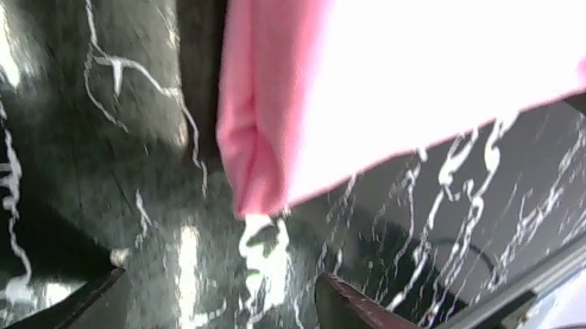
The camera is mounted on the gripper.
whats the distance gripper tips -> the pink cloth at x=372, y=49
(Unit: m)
0.082
